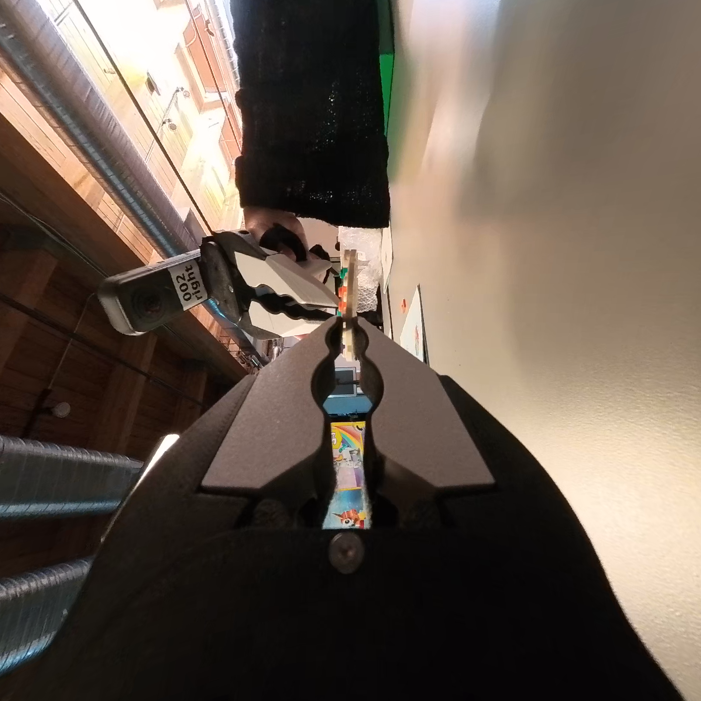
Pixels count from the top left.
pixel 216,234 distance from viewpoint = 238 millimeters
d(pixel 216,234, pixel 198,457) = 218 millimeters
pixel 364,58/pixel 6,661 farther from lens = pixel 6,661
pixel 198,457 range from camera = 70 millimeters
pixel 364,58 distance from pixel 451,323 = 201 millimeters
measured depth of pixel 690,487 = 71 millimeters
estimated depth of pixel 451,323 = 242 millimeters
estimated 3D distance, pixel 690,487 to pixel 42,593 = 2932 millimeters
